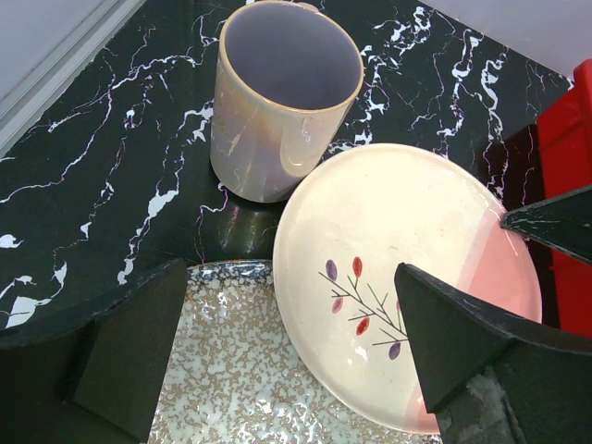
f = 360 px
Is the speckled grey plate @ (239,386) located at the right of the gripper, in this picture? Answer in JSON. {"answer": false}
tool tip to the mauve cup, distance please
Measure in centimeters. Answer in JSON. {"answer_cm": 16.4}
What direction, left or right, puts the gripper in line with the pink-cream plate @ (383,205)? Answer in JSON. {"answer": "right"}
